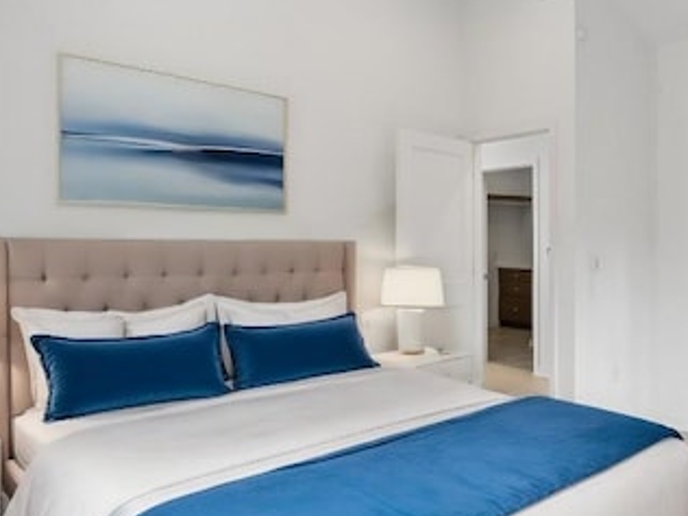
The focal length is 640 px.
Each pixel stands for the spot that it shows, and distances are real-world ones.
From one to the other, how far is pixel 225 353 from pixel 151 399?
0.55 metres

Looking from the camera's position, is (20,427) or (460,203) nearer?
(20,427)

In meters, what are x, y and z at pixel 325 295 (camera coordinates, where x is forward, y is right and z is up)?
(4.10, -0.09, -0.23)

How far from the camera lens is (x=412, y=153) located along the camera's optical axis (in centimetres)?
430

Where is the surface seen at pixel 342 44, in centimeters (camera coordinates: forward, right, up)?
(429, 2, 140)

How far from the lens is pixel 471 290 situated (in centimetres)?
470

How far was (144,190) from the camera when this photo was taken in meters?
3.66

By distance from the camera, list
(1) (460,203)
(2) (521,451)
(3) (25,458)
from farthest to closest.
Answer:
(1) (460,203), (3) (25,458), (2) (521,451)

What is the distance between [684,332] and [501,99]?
210 cm

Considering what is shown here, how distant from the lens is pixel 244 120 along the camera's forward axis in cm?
392

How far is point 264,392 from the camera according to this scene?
316cm

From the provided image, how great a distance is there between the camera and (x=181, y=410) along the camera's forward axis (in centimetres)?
292

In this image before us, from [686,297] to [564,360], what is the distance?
1.06 m

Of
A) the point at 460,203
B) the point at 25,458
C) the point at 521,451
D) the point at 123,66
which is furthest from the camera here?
the point at 460,203

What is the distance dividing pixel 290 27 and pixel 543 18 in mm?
1609

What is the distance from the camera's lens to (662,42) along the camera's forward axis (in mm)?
4185

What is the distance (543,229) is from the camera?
5.80 meters

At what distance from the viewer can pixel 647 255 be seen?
14.1 feet

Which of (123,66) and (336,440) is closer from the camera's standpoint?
(336,440)

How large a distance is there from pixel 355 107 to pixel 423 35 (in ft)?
2.70

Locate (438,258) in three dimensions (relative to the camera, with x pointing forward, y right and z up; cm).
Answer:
(450, 68, 0)

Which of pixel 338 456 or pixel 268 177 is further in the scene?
pixel 268 177

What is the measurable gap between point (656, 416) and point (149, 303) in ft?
11.3
